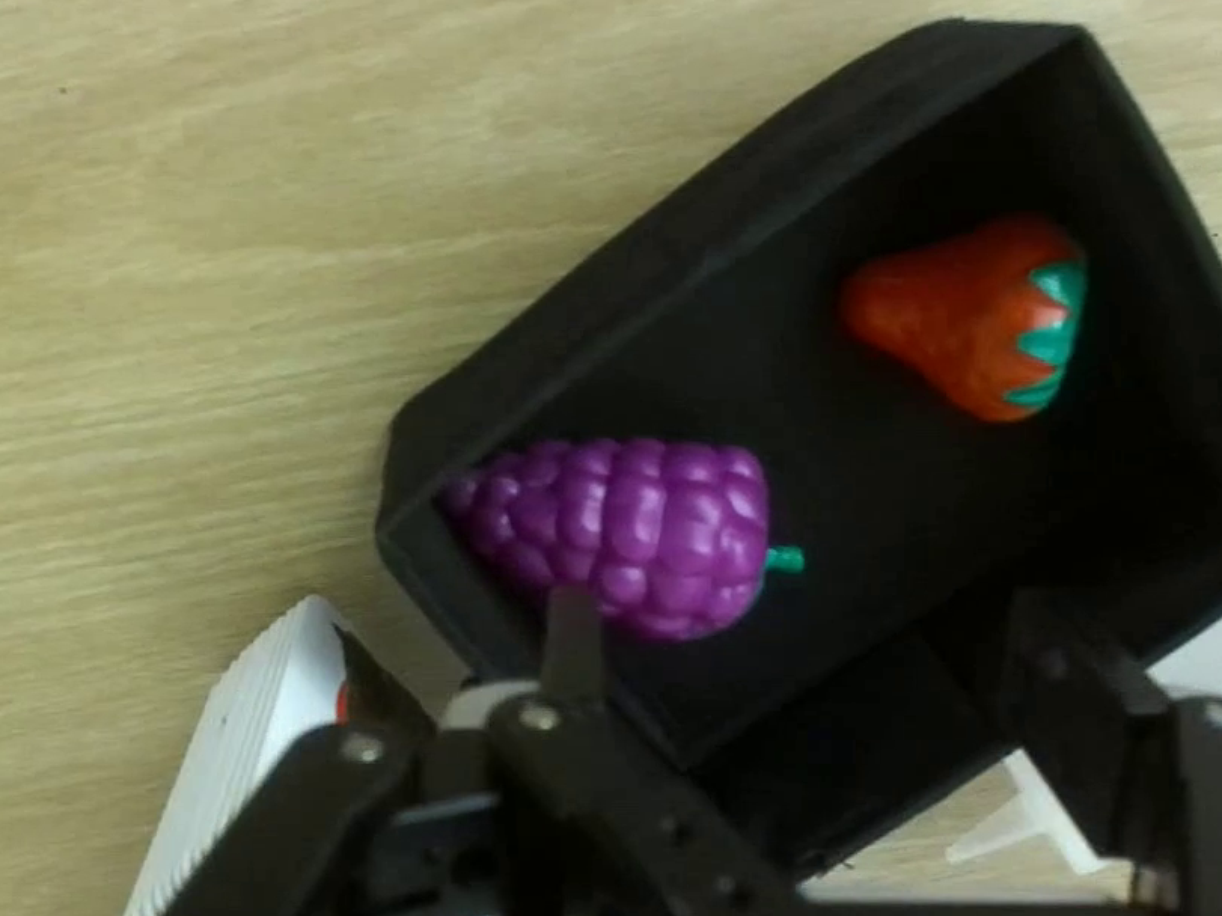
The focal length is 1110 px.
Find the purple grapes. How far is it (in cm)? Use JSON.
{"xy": [630, 532], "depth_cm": 24.3}
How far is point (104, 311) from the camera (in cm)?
25.7
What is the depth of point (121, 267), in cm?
25.3
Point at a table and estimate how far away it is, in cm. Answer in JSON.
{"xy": [26, 347], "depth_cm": 25.8}
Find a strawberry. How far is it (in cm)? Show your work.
Location: (971, 323)
Endpoints: (922, 378), (1034, 216)
Apparent span = sqrt((1034 - 922)**2 + (378 - 216)**2) = 197 px
True span ~ 4.1 cm
Depth = focal length * true span / apparent span = 1110 * 4.1 / 197 = 23.1 cm
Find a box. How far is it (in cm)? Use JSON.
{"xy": [734, 229], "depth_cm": 20.9}
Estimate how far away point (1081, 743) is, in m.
0.144
